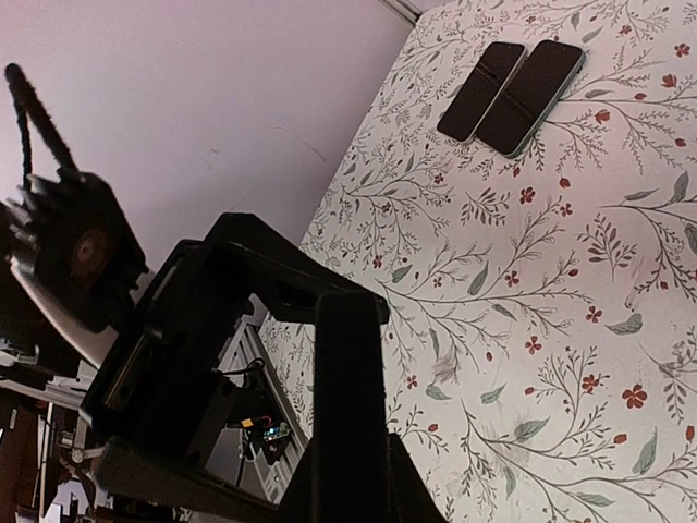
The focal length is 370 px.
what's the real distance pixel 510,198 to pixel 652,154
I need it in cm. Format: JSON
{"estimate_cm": 14.2}

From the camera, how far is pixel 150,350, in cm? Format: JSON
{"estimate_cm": 14.3}

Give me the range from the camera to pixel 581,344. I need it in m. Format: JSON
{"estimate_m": 0.229}

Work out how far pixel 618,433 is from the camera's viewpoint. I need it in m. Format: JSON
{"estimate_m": 0.183}

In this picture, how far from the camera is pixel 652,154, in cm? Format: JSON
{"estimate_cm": 21.5}

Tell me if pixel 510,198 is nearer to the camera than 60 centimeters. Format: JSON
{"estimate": true}

